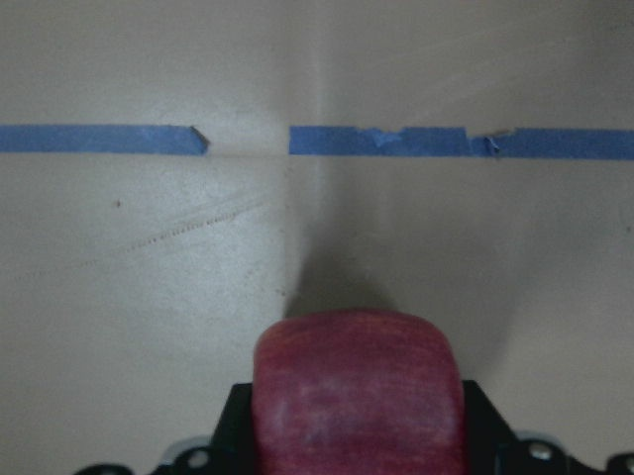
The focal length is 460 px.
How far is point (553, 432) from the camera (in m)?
0.194
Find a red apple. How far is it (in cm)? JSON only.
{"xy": [358, 388], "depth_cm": 12.4}
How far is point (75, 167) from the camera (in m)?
0.169
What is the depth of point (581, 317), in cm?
17.4
